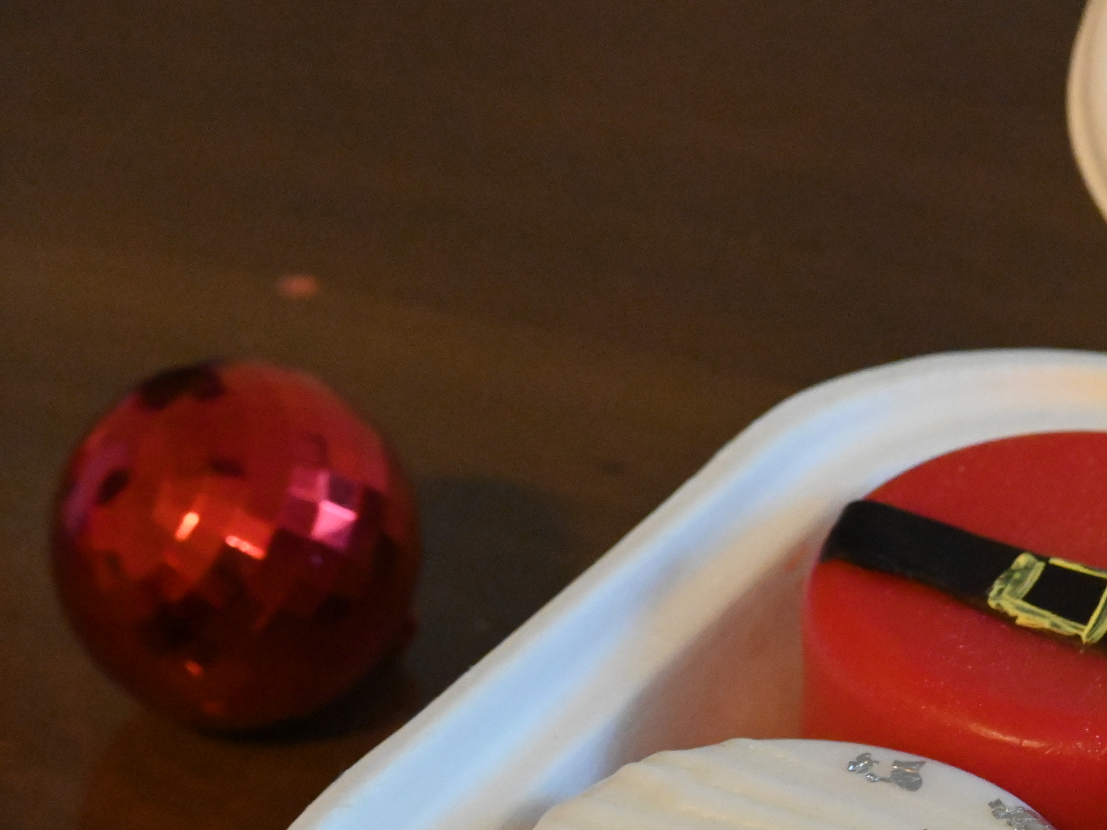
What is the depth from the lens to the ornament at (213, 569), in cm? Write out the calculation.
Opposite edges: (50, 550), (421, 550)
Real size parallel to the image plane: about 4.0 cm
Apparent size = 421 - 50 = 371 px
Focal length: about 9730 px
Depth = focal length * real size / apparent size = 9730 * 4.0 / 371 = 104.9 cm
